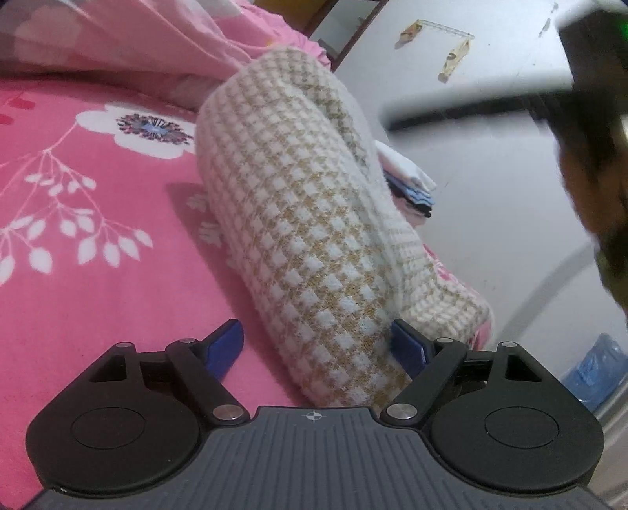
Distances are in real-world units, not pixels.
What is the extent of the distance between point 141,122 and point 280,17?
0.588 metres

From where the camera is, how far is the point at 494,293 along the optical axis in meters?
1.132

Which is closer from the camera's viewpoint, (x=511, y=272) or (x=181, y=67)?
(x=181, y=67)

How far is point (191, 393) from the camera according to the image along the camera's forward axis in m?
0.065

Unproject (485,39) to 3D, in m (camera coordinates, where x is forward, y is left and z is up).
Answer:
(1.073, -0.938, 1.227)

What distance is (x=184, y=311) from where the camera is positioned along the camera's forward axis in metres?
0.144

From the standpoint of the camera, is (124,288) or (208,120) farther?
(208,120)

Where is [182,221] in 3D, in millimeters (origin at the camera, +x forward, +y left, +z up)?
(212, 103, 32)

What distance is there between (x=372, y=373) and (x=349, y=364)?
0.012 m

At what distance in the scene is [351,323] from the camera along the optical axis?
13.4 centimetres

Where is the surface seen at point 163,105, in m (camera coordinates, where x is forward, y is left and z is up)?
(0.465, 0.296, 0.308)

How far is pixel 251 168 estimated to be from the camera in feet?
0.545

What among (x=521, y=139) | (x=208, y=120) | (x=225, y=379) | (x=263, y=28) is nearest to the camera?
(x=225, y=379)

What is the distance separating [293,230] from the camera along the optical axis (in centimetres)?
14.8

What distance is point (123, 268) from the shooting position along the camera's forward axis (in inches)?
5.49

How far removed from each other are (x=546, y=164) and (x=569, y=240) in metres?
0.350

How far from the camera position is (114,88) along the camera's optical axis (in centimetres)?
38.4

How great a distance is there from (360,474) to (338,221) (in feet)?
0.394

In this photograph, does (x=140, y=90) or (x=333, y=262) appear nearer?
(x=333, y=262)

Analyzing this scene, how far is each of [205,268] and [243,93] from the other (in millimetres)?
122

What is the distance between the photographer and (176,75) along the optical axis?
44.8 centimetres

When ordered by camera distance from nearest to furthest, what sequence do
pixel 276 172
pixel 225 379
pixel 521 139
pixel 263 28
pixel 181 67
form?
pixel 225 379 → pixel 276 172 → pixel 181 67 → pixel 263 28 → pixel 521 139

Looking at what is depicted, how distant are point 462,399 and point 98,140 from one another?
0.367 m
